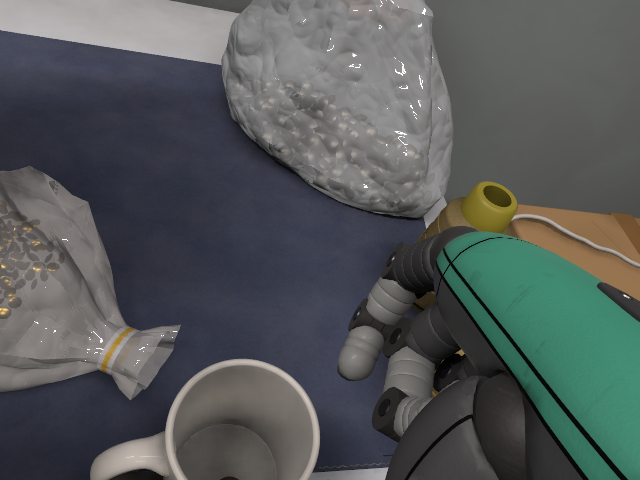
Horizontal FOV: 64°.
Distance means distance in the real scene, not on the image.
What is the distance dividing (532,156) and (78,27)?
0.901 m

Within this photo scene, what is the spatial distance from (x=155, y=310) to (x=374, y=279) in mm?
198

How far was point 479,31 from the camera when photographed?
86.5cm

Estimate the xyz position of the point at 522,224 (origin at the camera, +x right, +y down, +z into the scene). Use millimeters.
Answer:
(329, -25, 835)

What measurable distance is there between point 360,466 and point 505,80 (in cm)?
80.5

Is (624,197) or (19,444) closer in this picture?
(19,444)

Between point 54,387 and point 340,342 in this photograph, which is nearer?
point 54,387

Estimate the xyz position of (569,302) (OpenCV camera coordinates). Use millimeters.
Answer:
(46, 12, 96)

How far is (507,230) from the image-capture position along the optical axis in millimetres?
415

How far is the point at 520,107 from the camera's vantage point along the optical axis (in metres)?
1.003

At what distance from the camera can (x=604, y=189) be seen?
123.4 centimetres

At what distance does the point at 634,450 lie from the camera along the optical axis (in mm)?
69

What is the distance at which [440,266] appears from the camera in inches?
5.13

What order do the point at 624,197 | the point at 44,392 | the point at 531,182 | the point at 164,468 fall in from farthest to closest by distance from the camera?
the point at 624,197 > the point at 531,182 > the point at 44,392 > the point at 164,468

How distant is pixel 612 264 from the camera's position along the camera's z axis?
828 millimetres

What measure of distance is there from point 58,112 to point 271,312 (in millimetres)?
307

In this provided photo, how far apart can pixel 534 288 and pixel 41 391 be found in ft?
1.127

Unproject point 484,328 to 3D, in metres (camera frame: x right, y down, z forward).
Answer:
(0.033, 0.018, 0.104)

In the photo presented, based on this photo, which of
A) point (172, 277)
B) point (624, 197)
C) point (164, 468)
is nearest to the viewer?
point (164, 468)

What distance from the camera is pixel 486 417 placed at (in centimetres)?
9.1

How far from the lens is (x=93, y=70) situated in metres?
0.579

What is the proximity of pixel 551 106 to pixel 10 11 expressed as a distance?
0.917 m

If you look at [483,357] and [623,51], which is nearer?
[483,357]
